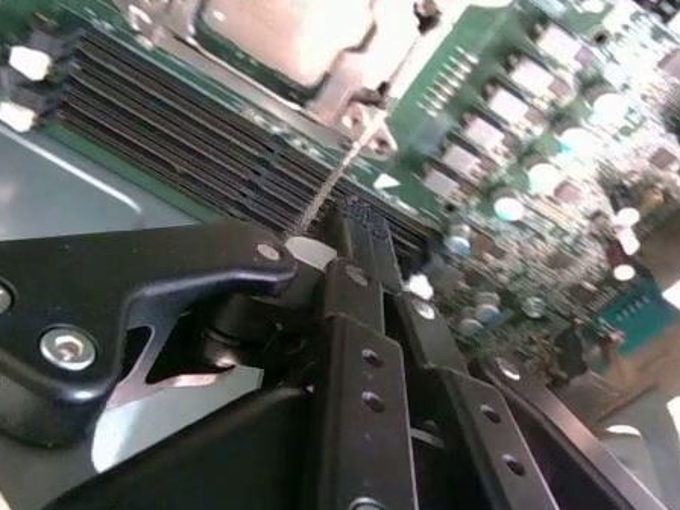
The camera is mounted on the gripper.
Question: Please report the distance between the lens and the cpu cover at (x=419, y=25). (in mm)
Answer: 170

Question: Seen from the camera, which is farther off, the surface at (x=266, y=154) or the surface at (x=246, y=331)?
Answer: surface at (x=266, y=154)

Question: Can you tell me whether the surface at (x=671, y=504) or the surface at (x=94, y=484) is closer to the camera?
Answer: surface at (x=94, y=484)

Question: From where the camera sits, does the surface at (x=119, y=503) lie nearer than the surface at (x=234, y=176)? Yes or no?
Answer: Yes.

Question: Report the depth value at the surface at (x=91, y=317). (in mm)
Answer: 77

